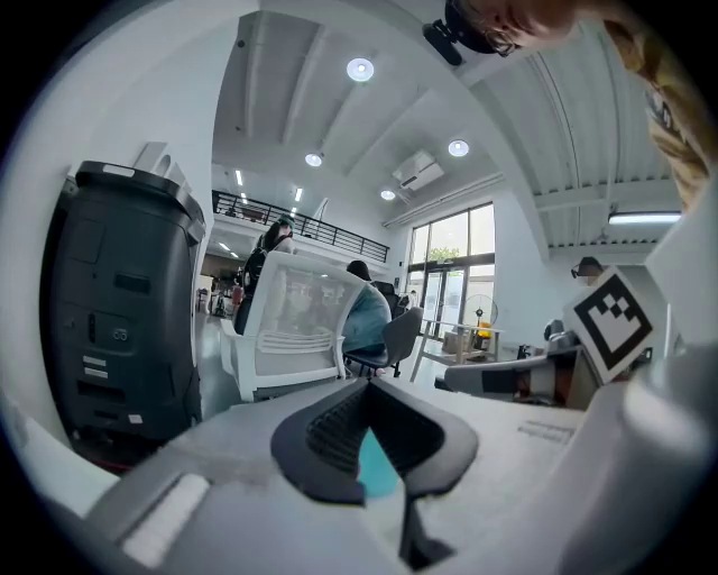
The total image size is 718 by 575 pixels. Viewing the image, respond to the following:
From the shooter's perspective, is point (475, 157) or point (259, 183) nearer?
point (475, 157)

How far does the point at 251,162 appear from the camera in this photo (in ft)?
13.033

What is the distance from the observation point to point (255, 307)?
50.7cm

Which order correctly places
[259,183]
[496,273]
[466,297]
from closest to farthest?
[496,273] < [466,297] < [259,183]

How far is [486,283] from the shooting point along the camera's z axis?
362.0cm

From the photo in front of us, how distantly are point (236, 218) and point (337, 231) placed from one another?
330.1 centimetres

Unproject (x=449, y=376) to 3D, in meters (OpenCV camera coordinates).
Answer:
(0.089, 0.086, 0.151)

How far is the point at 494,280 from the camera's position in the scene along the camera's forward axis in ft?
10.569

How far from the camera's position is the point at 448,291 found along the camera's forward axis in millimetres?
4571

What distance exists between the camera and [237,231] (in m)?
4.318

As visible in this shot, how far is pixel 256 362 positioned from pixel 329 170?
6.451 m

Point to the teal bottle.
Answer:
[375,472]

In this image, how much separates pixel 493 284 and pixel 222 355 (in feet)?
15.558

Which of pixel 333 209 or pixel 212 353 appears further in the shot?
pixel 333 209

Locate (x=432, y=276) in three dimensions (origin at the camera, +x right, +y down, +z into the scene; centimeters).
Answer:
(223.8, -49.0, 512.5)

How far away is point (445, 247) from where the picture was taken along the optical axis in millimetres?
4796

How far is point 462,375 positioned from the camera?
0.449 ft

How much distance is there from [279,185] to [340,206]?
2.232m
